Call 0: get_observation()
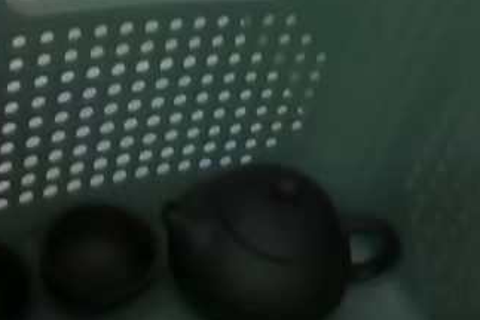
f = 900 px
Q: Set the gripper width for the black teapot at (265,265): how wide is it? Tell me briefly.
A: That'd be about 72 mm.
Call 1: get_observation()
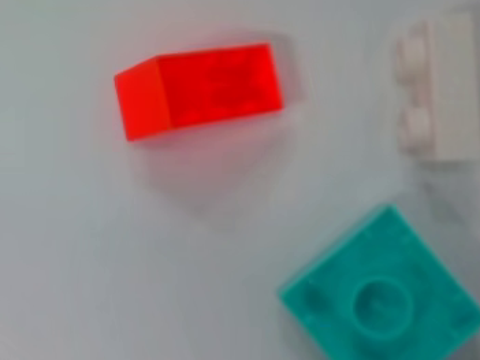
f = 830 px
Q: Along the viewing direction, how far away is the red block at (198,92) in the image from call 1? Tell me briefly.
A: About 177 mm from the camera.
